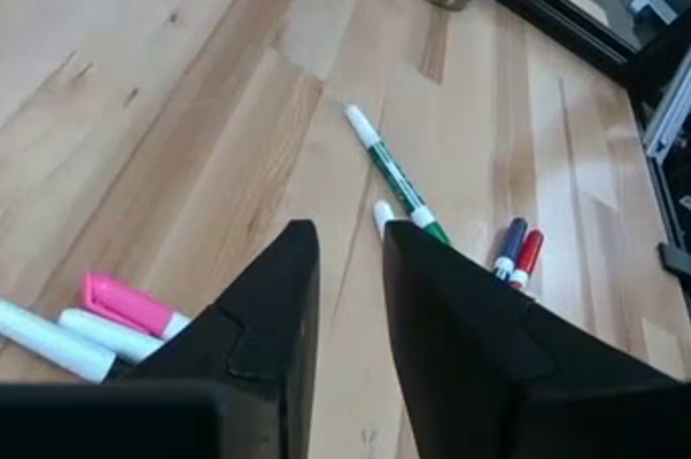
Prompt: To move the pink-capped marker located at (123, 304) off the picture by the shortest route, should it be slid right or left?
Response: left

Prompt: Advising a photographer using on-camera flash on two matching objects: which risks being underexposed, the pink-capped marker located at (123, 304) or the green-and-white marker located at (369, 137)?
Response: the green-and-white marker

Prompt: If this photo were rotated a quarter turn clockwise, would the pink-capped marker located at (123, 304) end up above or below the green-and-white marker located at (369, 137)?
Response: above

